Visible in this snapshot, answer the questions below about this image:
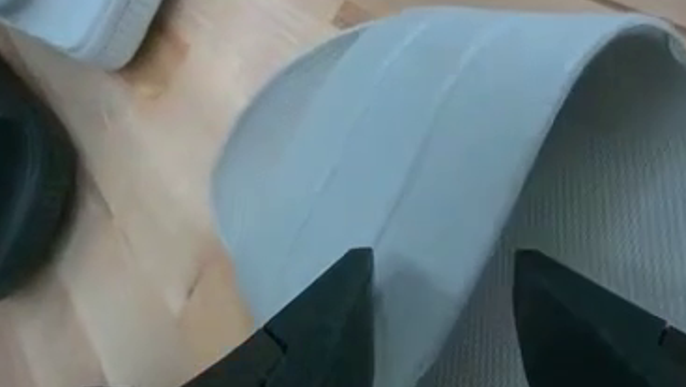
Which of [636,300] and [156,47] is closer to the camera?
[636,300]

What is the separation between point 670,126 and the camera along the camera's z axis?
137mm

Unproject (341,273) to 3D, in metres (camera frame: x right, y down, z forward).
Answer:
(0.000, 0.012, 0.096)

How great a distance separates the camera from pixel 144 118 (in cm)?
30.6

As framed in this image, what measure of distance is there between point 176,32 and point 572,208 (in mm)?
227

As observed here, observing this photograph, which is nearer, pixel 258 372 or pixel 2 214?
pixel 258 372

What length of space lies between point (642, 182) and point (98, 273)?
0.810 ft

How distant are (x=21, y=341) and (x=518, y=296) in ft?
1.009

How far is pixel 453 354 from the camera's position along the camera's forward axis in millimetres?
159

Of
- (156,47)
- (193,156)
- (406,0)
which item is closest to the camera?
(406,0)

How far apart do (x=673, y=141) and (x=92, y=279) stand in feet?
0.851

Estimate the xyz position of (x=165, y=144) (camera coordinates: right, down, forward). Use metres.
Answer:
(-0.080, -0.023, 0.287)

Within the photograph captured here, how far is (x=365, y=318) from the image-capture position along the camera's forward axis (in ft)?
0.301

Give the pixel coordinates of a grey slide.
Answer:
(442, 193)

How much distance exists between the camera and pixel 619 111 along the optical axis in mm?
143

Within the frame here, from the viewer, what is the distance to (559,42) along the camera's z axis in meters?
0.115

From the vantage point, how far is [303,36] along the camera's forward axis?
0.792 feet

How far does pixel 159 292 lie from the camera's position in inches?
10.31
